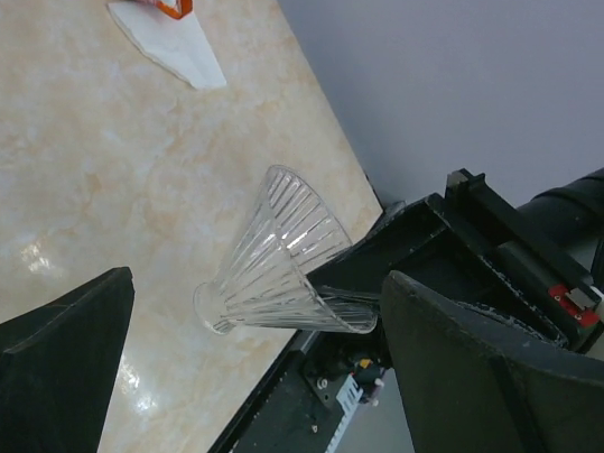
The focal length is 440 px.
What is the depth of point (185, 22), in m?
0.518
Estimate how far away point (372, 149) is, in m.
0.775
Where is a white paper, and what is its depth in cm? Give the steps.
Location: (174, 43)
Edge pixels: (120, 2), (219, 66)
Span in the image = sqrt((219 - 120)^2 + (66 - 2)^2) = 118 px
Real span: about 13.2 cm
Distance from the camera = focal length * real span / span in the image = 440 * 13.2 / 118 = 49.2 cm
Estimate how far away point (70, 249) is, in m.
0.378
